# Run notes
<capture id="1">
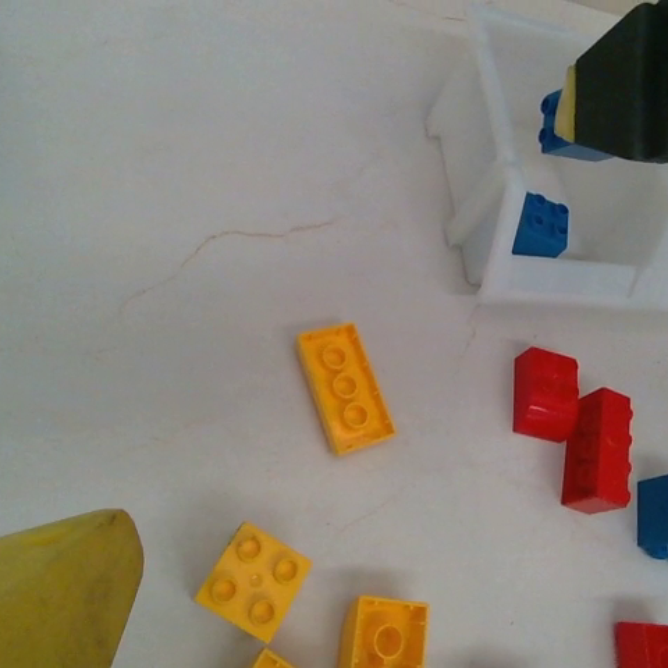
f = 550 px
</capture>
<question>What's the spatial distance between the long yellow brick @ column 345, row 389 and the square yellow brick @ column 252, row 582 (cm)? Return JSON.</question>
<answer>{"answer_cm": 10.4}</answer>
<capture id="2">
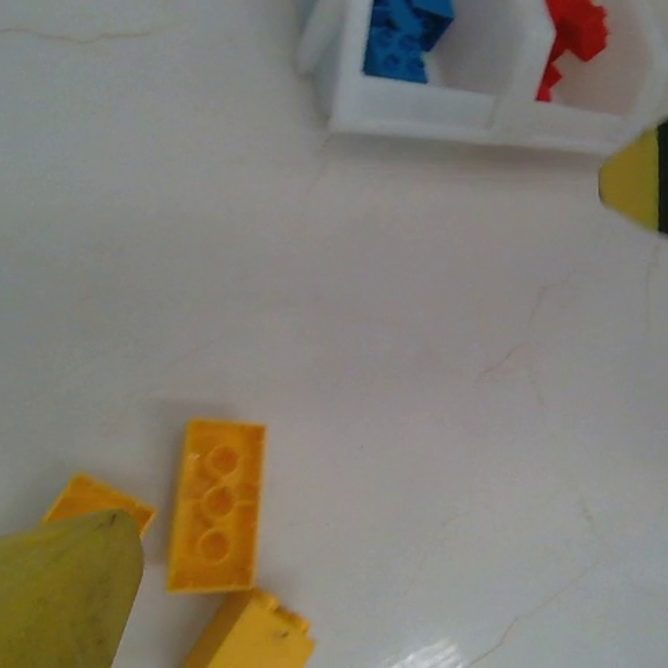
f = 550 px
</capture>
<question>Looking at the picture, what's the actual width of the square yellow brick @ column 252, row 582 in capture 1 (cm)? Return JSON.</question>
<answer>{"answer_cm": 3.1}</answer>
